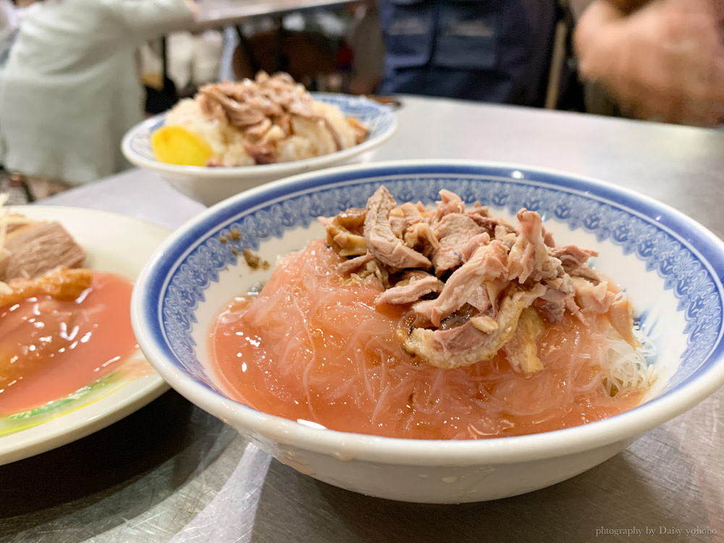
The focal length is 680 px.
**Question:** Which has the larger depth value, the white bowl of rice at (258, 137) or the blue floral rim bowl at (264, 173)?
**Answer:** The white bowl of rice.

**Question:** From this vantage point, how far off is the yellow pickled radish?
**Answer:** 35.5 cm.

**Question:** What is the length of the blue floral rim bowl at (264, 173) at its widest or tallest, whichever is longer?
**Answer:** 12.8 cm.

